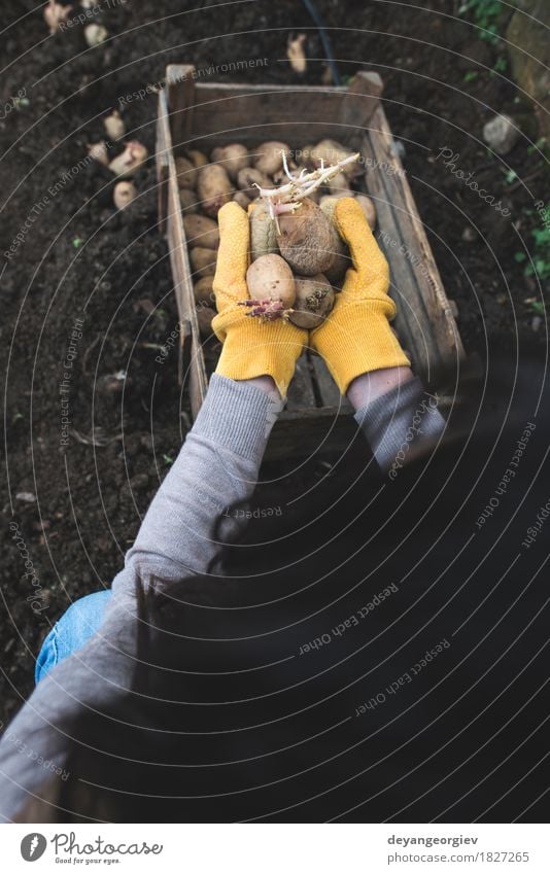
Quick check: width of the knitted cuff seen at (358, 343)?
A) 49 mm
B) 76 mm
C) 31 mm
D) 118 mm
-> B
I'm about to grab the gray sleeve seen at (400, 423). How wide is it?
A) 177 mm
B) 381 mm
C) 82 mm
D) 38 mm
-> C
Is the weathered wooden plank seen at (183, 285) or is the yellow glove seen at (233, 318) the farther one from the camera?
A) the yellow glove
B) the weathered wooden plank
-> B
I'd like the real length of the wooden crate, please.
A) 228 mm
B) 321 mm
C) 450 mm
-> C
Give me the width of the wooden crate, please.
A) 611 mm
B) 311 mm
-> B
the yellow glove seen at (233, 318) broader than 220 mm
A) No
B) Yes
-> A
